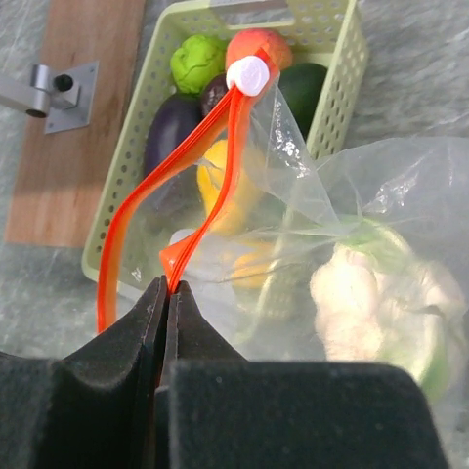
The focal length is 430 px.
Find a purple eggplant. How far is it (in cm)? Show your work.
Pixel: (177, 119)
Opposite edges: (145, 151), (196, 98)
Span in the image = √((196 - 145)² + (151 - 98)²) = 74 px
Physical span ≈ 7.4 cm
Depth = focal length × physical span / span in the image = 430 × 7.4 / 74 = 43.0 cm
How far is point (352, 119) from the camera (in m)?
0.387
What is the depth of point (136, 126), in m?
0.452
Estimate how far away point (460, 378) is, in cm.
29.8
